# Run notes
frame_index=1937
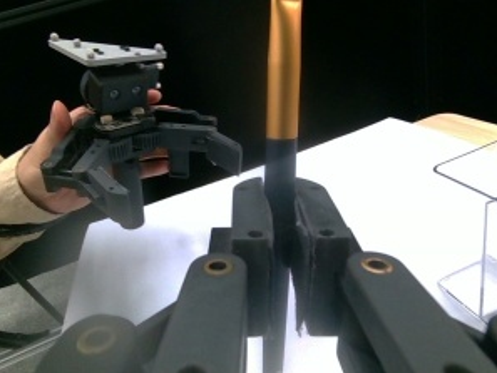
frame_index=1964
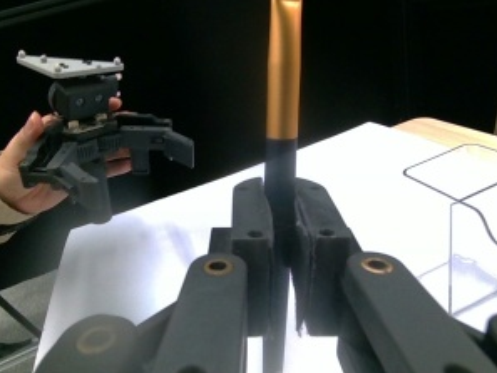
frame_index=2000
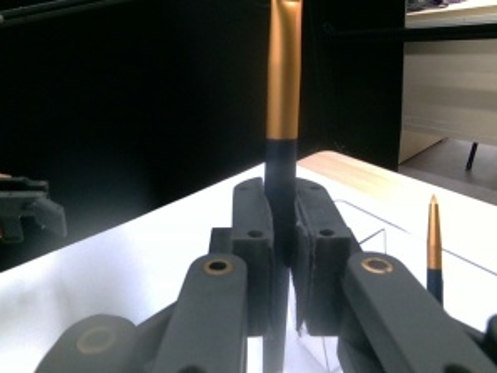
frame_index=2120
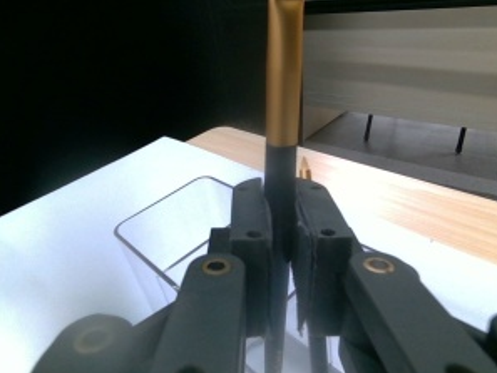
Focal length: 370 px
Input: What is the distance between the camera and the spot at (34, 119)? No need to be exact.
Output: Approximately 1.10 meters
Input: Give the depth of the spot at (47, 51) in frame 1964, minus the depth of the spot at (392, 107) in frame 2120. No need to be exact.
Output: -0.36 meters
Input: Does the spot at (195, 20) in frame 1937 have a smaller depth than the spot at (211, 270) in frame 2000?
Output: No
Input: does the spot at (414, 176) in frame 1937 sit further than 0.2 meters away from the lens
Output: Yes
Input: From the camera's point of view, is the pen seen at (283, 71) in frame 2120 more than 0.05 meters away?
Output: Yes
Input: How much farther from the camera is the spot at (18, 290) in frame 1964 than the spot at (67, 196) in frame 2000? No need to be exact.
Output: 0.34 meters
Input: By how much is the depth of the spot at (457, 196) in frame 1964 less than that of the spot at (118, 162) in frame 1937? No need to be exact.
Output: 0.08 meters
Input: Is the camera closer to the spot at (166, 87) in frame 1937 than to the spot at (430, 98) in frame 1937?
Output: Yes
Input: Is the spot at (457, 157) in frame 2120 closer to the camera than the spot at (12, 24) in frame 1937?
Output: No
